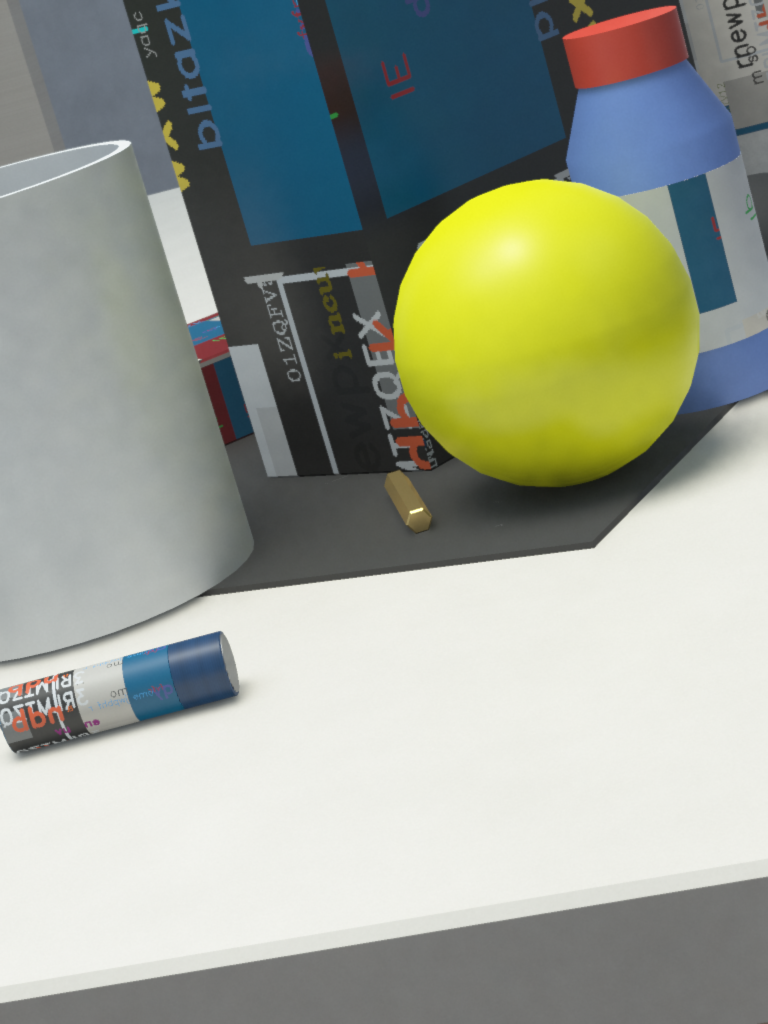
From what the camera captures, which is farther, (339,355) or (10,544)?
(339,355)

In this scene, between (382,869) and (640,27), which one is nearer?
(382,869)

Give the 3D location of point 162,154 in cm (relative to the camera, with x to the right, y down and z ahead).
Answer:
(-42.3, -68.3, 470.9)

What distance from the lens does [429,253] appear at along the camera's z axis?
583mm

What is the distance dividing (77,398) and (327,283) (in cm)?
9.9

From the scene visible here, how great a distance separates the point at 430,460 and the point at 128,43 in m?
4.124

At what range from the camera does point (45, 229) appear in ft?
1.882

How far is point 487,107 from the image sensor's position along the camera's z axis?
2.213ft

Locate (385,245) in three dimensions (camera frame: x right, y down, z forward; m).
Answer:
(0.000, -0.070, 0.644)

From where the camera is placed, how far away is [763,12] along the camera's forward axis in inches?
30.80

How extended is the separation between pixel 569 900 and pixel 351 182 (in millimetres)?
293

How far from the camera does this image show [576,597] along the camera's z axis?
52.4 centimetres

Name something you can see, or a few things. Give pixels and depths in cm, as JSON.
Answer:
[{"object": "bottle", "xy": [677, 182], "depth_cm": 62.1}]

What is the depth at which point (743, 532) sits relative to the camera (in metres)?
0.535

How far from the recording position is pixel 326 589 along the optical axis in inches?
22.96

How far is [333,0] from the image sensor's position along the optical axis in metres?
0.632

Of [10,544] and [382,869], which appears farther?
[10,544]

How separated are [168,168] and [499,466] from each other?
420.7 centimetres
